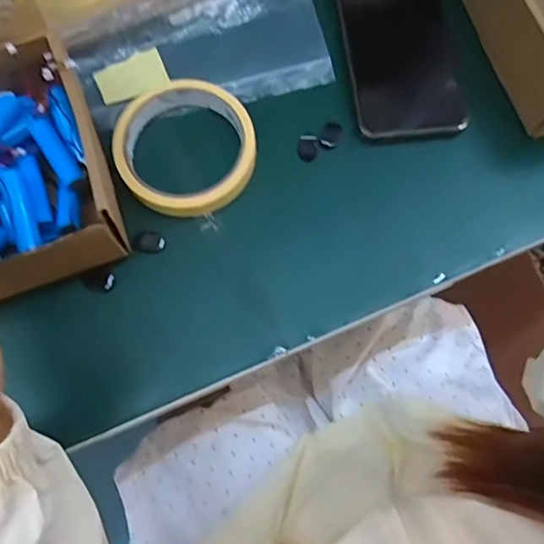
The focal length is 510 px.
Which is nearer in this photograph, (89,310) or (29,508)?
(29,508)

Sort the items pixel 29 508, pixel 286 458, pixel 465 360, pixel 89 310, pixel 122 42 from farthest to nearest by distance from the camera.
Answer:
pixel 465 360 > pixel 286 458 > pixel 122 42 > pixel 89 310 > pixel 29 508

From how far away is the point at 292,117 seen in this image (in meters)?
0.366

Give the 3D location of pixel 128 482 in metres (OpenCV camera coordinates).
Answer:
(-0.127, 0.187, 0.455)

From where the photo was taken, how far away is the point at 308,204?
0.354 meters

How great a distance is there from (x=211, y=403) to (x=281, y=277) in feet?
0.471

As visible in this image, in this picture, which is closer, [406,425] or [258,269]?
[258,269]

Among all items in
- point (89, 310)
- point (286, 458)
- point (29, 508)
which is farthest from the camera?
point (286, 458)

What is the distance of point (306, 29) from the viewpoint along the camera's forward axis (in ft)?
1.260

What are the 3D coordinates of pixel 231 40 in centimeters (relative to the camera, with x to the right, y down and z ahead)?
(-3.0, -17.4, 38.5)

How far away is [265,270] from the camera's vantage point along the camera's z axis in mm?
343

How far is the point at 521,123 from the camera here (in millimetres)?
371

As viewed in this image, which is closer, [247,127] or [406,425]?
[247,127]

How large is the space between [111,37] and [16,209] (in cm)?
15.9

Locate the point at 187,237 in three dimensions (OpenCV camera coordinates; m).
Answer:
(-0.056, -0.023, 0.339)

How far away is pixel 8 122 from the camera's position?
32.2 centimetres

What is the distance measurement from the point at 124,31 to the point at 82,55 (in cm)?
3.6

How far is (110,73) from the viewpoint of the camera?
37.2 centimetres

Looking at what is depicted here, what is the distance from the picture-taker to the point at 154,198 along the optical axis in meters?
0.331

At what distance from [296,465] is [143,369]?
0.552 ft

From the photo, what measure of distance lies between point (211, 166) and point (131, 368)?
149mm

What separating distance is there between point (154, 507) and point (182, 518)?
3.0 centimetres

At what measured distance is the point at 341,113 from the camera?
1.188 feet
